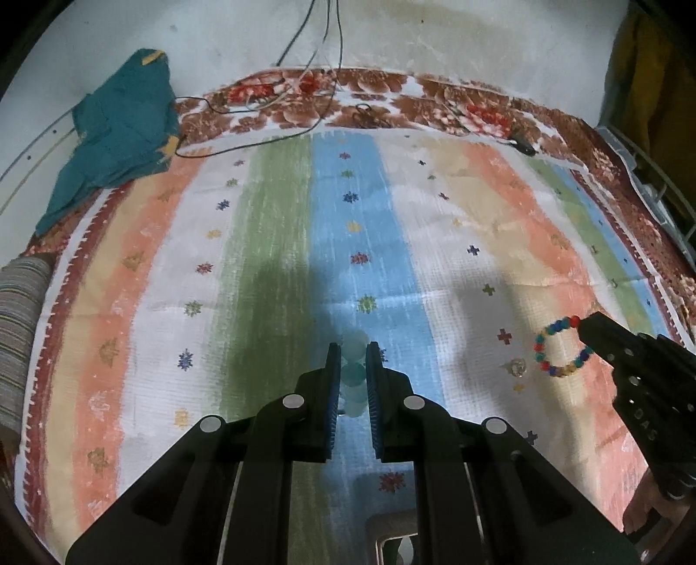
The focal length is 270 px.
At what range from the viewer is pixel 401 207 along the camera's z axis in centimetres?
35.4

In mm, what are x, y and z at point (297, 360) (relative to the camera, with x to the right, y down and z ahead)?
(-51, 67, 235)

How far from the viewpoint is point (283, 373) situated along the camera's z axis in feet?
0.741

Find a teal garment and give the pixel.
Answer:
(118,139)

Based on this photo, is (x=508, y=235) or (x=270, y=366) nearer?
(x=270, y=366)

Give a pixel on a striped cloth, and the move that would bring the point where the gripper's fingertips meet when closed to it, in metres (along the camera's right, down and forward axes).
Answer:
[279, 244], offset (-0.088, -0.086, 0.179)

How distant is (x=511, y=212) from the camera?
14.58 inches

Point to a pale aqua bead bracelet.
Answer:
(355,374)

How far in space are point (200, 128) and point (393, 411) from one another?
726mm

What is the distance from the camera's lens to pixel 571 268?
310 millimetres

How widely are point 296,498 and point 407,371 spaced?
149 millimetres

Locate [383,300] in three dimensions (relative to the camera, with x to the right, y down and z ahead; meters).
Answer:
(0.032, 0.014, 0.272)

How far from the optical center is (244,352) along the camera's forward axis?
233 millimetres

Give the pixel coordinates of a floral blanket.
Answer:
[435, 102]

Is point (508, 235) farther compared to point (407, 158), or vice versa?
point (407, 158)

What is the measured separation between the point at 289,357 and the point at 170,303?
156 mm

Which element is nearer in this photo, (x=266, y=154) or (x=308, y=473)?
(x=308, y=473)

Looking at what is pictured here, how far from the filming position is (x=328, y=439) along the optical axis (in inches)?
2.44

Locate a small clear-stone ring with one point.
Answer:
[516,367]

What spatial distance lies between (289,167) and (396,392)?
414 mm

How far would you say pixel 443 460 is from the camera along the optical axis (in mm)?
49

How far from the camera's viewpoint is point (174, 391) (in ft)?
0.657
